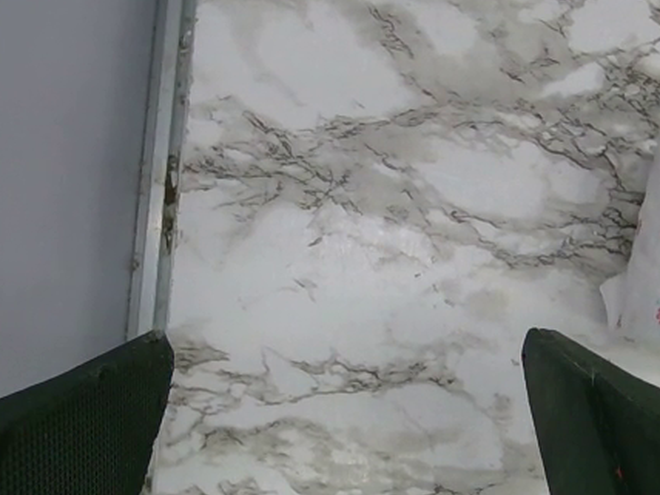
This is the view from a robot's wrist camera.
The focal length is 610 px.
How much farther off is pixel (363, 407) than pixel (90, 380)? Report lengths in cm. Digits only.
26.0
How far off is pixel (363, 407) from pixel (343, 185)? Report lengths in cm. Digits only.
13.9
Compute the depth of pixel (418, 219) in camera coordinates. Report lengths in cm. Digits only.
37.4
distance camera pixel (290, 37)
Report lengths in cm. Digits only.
39.3
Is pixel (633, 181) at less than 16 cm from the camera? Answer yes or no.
No
